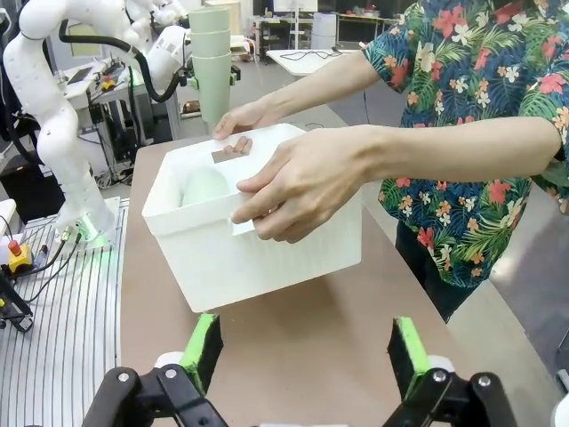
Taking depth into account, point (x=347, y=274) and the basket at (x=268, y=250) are 0.277 metres apart.
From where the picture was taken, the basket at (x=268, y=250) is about 0.425 metres away.
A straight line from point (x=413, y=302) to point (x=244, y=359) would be 0.343 metres long.
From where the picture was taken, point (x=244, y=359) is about 0.509 metres away.
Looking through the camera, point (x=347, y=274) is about 0.647 metres away.
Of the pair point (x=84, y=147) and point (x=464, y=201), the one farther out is point (x=84, y=147).
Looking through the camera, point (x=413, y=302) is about 0.591 metres away.
